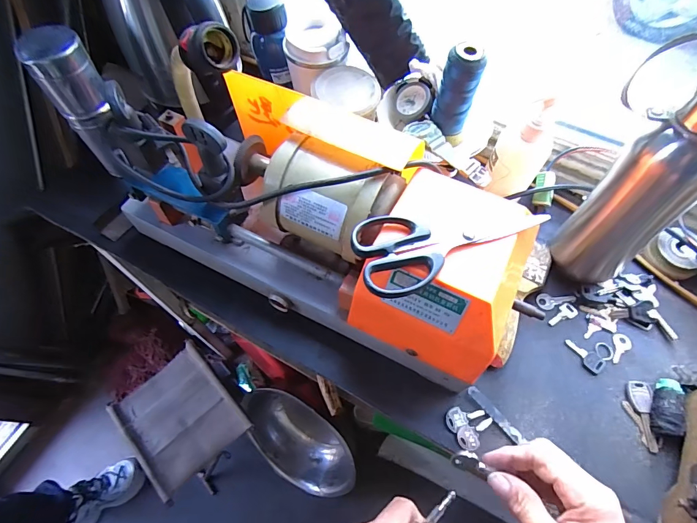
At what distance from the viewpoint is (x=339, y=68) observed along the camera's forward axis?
0.485 meters

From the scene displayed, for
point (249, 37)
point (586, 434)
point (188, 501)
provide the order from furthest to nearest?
point (188, 501) → point (249, 37) → point (586, 434)

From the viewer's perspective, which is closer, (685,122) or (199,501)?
(685,122)

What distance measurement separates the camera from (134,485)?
3.360ft

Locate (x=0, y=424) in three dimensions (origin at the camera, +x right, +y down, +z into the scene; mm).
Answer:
(-975, 456, 1092)

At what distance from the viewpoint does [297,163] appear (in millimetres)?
356

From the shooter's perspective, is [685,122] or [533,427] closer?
[685,122]

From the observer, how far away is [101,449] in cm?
109.3

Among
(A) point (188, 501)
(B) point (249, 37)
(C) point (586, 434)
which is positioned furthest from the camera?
(A) point (188, 501)

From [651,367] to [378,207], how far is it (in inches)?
14.72

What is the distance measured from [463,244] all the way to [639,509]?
12.60 inches

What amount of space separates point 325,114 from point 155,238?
26.6 cm

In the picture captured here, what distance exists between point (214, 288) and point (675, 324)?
0.551 metres

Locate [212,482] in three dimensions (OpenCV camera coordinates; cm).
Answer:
(-36.8, 59.7, 105.2)

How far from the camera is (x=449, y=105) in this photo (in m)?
0.460

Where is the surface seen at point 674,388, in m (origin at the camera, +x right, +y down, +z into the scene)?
(0.346, 0.135, 0.413)

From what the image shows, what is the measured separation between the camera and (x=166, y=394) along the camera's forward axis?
93.7 cm

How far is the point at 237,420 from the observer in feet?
2.901

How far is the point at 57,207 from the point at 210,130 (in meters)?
0.326

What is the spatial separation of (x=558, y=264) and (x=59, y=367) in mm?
1284

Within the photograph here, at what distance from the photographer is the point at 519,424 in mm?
413

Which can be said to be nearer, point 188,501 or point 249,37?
point 249,37

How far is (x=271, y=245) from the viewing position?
1.355 ft
